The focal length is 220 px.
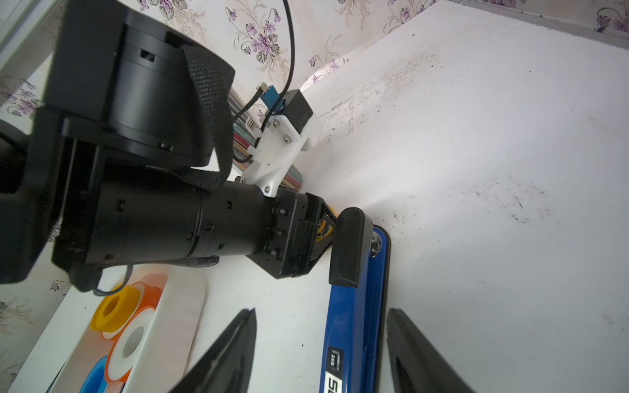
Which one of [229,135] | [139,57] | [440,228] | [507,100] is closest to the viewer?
[139,57]

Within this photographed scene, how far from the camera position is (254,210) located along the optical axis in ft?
0.559

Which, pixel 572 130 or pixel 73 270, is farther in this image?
pixel 572 130

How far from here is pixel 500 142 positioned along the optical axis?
0.741 feet

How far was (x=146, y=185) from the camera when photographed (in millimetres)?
118

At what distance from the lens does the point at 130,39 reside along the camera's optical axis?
9.5 centimetres

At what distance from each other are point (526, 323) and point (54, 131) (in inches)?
10.80

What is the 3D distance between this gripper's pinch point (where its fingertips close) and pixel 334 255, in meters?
0.089

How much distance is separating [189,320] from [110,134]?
0.258 metres

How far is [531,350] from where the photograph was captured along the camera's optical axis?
0.140 metres

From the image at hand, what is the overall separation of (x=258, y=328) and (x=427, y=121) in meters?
0.314

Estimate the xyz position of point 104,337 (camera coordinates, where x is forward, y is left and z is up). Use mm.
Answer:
(286, 276, -173)

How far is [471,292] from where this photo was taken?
0.171 m

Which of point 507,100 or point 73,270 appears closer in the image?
point 73,270

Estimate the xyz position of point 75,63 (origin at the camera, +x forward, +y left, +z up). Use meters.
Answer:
(0.089, 0.098, 0.050)

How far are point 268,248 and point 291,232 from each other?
0.092 feet

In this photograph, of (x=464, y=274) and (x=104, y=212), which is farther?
(x=464, y=274)

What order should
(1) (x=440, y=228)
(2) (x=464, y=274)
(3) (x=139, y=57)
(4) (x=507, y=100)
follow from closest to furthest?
(3) (x=139, y=57)
(2) (x=464, y=274)
(1) (x=440, y=228)
(4) (x=507, y=100)

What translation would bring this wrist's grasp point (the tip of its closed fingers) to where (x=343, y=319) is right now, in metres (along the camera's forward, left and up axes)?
(0.067, -0.019, -0.035)

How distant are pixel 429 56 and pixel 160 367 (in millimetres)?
541

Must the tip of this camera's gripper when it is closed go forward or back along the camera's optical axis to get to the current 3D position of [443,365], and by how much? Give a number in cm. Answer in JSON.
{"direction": "back", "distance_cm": 3.1}

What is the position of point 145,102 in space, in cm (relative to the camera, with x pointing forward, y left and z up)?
(10.1, 7.8, 4.0)

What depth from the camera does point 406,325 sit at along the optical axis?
3.21 inches

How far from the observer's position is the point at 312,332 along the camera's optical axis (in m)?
0.214

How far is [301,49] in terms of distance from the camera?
1.768 feet

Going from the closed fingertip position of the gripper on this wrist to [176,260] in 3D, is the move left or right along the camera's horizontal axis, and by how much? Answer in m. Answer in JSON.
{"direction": "left", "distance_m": 0.094}

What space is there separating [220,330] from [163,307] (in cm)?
7.0
